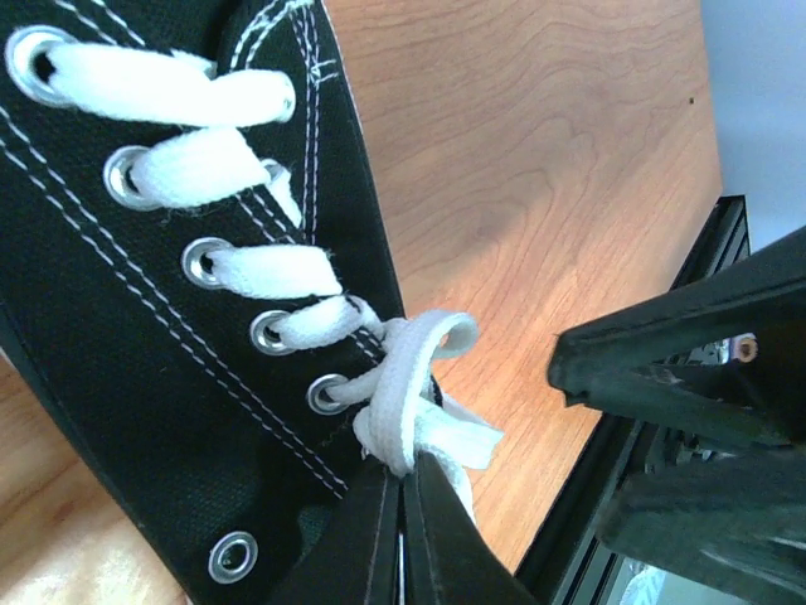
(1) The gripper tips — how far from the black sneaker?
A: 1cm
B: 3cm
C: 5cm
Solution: C
